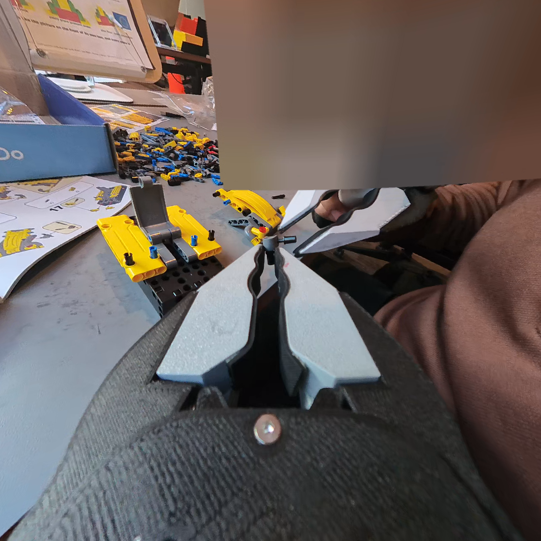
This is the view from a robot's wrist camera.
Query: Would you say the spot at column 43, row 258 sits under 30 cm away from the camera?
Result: Yes.
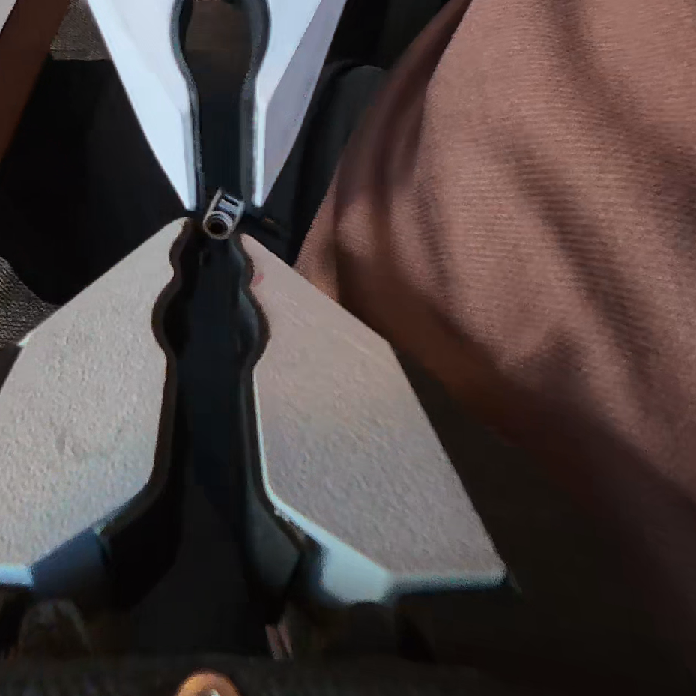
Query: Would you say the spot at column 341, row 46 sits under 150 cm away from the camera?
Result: Yes.
